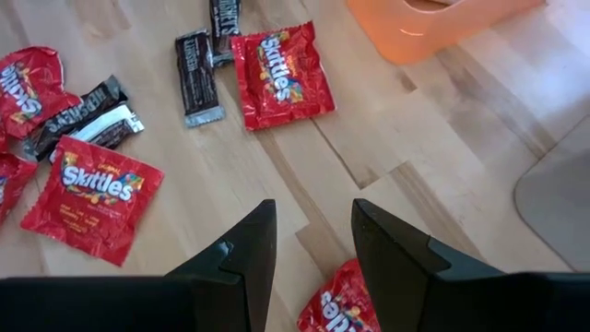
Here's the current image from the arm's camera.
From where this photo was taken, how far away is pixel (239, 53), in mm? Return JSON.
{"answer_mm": 246}
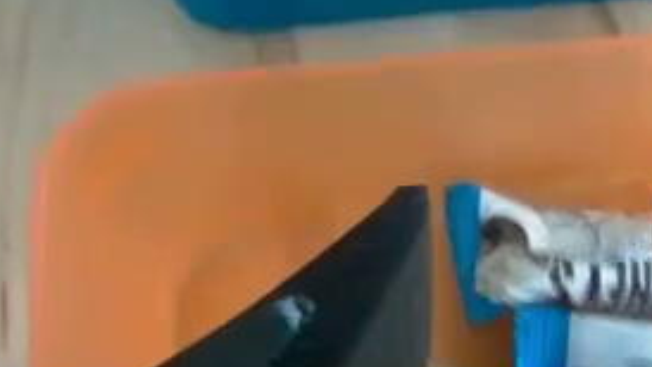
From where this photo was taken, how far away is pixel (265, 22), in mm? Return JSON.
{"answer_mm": 214}
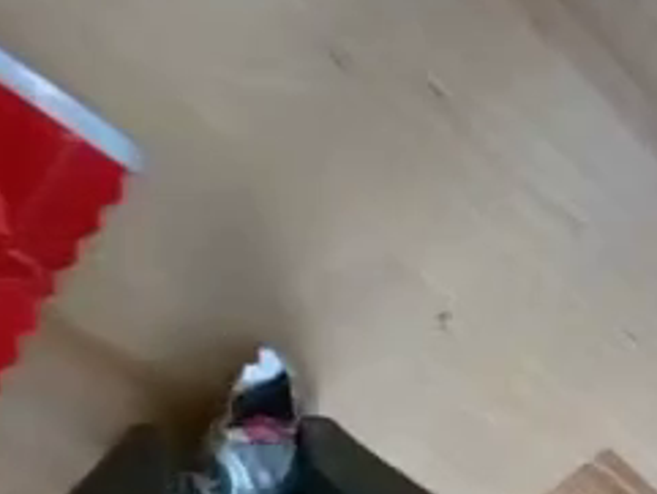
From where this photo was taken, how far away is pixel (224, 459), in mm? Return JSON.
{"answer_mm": 95}
